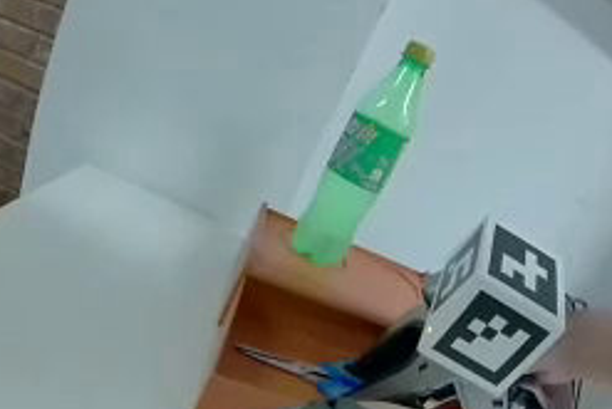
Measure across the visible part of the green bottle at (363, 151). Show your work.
Actual size ≈ 5.6 cm
Edge pixels: (339, 139), (392, 166)
Apparent size = √((392 - 339)² + (166 - 139)²) = 59 px
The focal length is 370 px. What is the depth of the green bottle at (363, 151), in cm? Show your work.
Depth = focal length · actual size / apparent size = 370 · 5.6 / 59 = 35.1 cm
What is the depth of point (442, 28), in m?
0.591
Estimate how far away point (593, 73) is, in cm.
61.1
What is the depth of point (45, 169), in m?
0.492
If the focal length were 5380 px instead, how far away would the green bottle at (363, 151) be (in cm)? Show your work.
Depth = focal length · actual size / apparent size = 5380 · 5.6 / 59 = 510.6 cm
